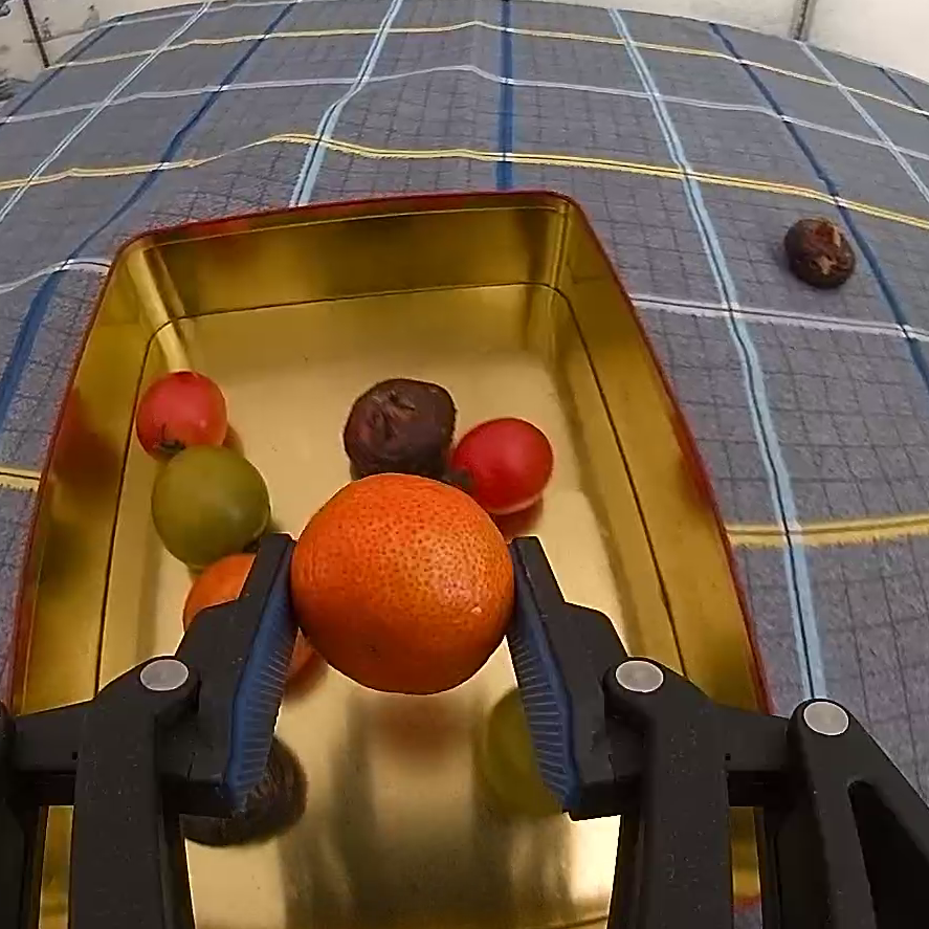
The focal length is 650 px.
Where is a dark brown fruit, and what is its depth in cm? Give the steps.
Pixel: (397, 428)
Opposite edges: (345, 428), (454, 428)
Span in pixels = 454 - 345 = 109 px
Actual span ~ 3.4 cm
Distance from the camera = focal length * actual span / span in pixels = 650 * 3.4 / 109 = 20.3 cm
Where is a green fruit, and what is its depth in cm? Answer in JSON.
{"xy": [212, 505], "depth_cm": 17.3}
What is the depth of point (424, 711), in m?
0.162
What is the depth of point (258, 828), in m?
0.140
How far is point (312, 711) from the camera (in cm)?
16.3
